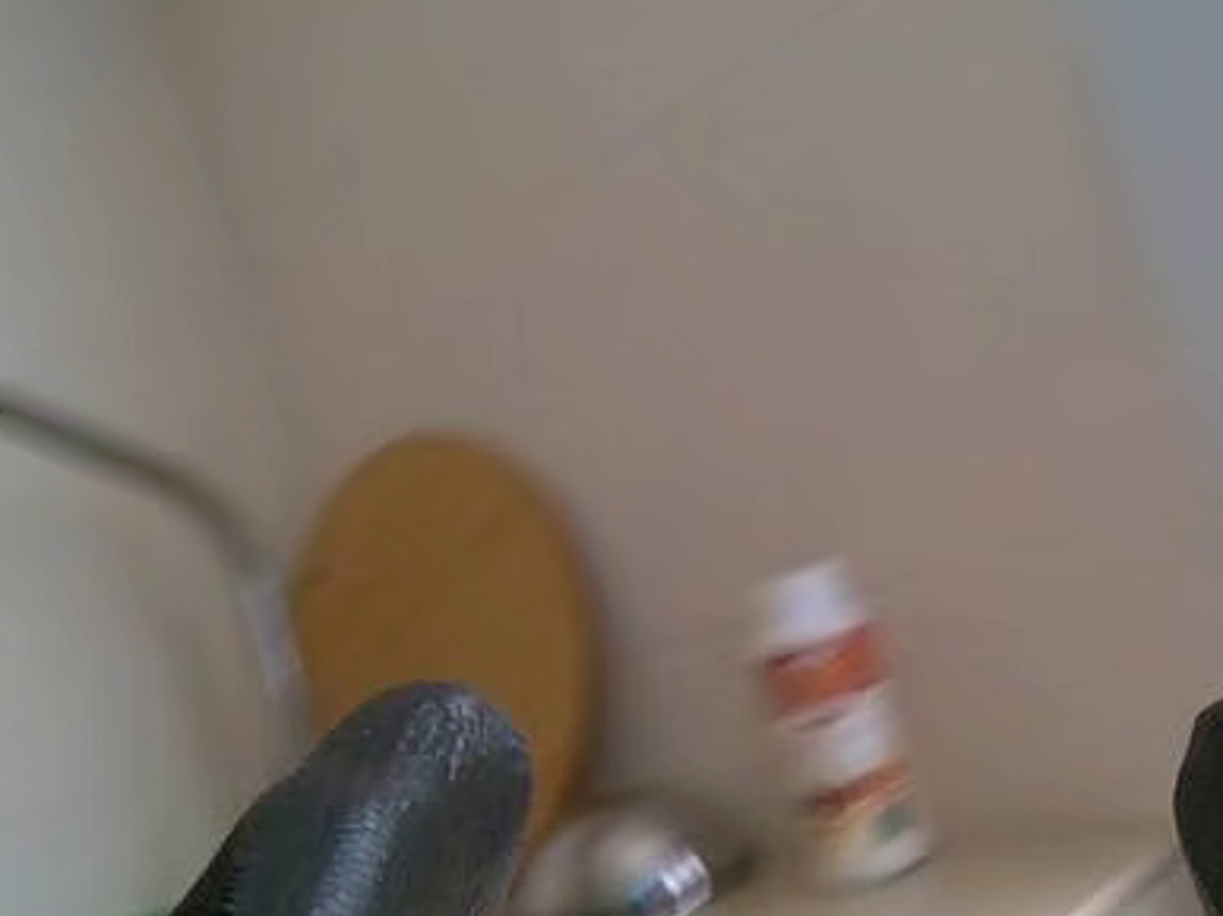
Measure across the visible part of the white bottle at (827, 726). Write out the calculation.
True size ~ 5.7 cm
Edges: (779, 739), (896, 710)
Apparent size = sqrt((896 - 779)**2 + (739 - 710)**2) = 121 px
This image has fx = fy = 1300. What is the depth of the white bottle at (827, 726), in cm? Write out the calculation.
Depth = focal length * true size / apparent size = 1300 * 5.7 / 121 = 61.2 cm
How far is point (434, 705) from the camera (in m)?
0.09
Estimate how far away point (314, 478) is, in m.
0.87
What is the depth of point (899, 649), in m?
0.60
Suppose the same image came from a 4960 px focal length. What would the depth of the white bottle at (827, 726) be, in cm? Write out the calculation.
Depth = focal length * true size / apparent size = 4960 * 5.7 / 121 = 233.7 cm
